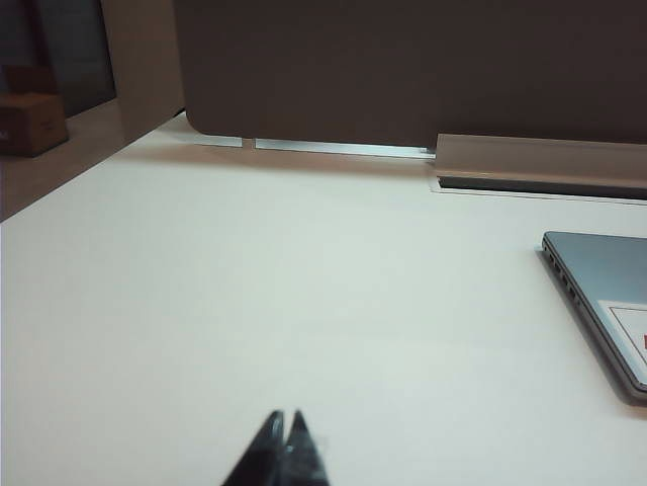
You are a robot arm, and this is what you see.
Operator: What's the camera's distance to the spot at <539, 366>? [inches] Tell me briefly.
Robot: In camera coordinates, the spot at <539, 366> has a depth of 13.5 inches.
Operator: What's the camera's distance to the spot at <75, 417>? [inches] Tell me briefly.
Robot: In camera coordinates, the spot at <75, 417> has a depth of 11.4 inches.
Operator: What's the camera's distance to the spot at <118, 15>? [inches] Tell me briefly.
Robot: In camera coordinates, the spot at <118, 15> has a depth of 89.2 inches.
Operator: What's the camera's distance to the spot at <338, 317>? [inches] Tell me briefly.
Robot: In camera coordinates, the spot at <338, 317> has a depth of 15.3 inches.
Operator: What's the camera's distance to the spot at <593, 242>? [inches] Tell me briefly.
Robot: In camera coordinates, the spot at <593, 242> has a depth of 18.9 inches.
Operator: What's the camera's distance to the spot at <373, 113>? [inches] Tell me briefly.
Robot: In camera coordinates, the spot at <373, 113> has a depth of 29.5 inches.
